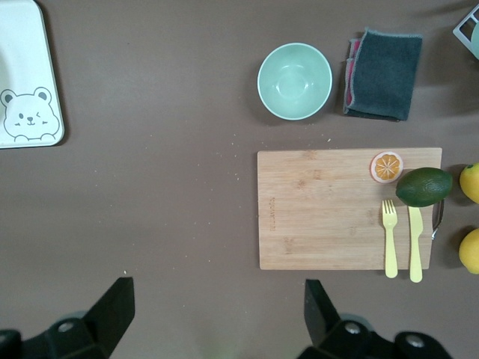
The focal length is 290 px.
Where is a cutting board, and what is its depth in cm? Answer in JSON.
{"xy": [319, 197], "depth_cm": 54.3}
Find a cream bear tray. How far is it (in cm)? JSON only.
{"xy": [31, 114], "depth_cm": 56.3}
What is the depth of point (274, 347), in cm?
63.7
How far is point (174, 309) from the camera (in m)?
0.636
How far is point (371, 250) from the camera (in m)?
0.558
